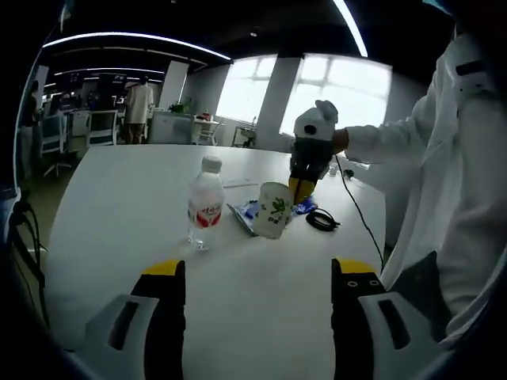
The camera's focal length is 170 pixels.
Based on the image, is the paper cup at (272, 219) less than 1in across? no
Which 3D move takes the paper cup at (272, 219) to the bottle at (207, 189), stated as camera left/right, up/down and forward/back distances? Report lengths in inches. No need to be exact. 4in left; 2in up; 0in back
